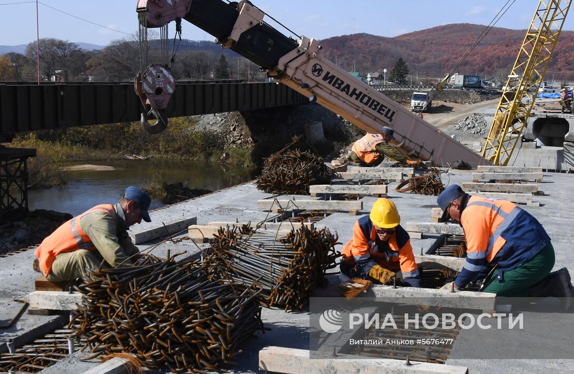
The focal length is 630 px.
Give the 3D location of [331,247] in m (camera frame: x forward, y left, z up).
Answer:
(6.92, -0.49, -0.66)

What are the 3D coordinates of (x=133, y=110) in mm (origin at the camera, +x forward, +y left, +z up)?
(23777, 5797, 2886)

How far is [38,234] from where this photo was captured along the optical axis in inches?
816

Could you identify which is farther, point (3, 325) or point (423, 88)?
point (423, 88)

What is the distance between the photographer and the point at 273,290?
20.0 ft

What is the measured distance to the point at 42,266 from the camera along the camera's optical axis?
20.0 feet

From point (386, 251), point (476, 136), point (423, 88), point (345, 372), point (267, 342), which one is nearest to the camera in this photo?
point (345, 372)

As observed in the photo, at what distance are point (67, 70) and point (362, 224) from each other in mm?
60549

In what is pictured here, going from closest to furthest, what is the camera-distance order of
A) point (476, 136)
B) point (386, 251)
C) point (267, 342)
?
1. point (267, 342)
2. point (386, 251)
3. point (476, 136)

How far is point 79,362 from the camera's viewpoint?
5035 mm

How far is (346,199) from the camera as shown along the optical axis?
12707mm

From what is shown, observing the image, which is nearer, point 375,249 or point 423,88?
point 375,249

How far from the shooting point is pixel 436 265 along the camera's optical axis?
6.86 m

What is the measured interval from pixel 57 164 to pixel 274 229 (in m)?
27.9

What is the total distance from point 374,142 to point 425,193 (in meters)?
3.92

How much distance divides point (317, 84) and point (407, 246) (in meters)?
9.81

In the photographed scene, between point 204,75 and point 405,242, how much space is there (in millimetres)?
64652

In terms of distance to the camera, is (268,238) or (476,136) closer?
(268,238)

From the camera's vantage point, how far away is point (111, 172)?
3619 cm

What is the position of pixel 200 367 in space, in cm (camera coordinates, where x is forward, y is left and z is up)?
(482, 66, -137)

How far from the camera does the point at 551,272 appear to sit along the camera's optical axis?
669 cm

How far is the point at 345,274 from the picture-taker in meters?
6.37

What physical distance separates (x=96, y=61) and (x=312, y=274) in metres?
73.8
